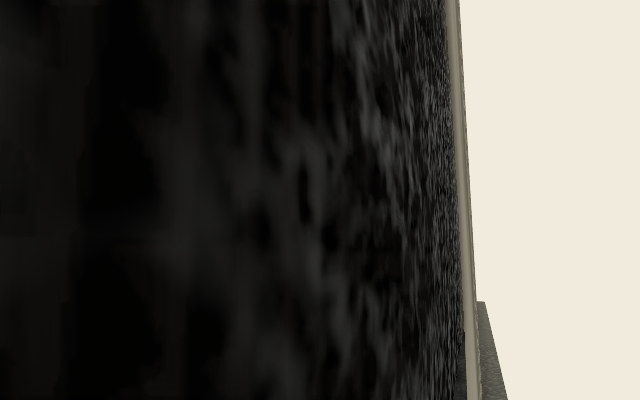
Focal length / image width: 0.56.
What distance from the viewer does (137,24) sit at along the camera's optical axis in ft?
0.33

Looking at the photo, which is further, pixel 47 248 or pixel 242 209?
pixel 242 209

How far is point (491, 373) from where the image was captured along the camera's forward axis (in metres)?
1.33

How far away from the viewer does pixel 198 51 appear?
0.12 meters

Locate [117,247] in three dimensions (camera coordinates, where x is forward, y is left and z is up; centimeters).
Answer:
(9.0, 5.0, -1.2)

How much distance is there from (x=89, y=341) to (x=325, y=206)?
15.1cm

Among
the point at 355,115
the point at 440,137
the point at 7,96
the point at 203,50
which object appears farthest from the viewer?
the point at 440,137

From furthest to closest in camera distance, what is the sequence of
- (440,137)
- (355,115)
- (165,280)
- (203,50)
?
(440,137) > (355,115) > (203,50) > (165,280)

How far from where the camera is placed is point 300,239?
0.609ft

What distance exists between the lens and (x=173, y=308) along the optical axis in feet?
0.35

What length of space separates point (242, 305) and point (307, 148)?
0.10 metres

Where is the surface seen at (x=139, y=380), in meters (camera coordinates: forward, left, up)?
(0.094, 0.046, -0.046)

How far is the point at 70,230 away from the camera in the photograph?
8.0 centimetres

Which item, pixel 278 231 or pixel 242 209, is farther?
pixel 278 231

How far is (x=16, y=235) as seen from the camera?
70 millimetres

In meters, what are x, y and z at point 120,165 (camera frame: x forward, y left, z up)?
(0.092, 0.050, 0.009)

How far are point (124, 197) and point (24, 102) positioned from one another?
0.03 m

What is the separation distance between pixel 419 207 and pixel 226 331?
0.53 meters

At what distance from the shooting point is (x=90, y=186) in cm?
8.4

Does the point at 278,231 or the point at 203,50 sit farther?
the point at 278,231

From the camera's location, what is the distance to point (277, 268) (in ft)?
0.53

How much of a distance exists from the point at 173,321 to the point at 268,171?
75 mm

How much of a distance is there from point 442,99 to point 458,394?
102.1cm
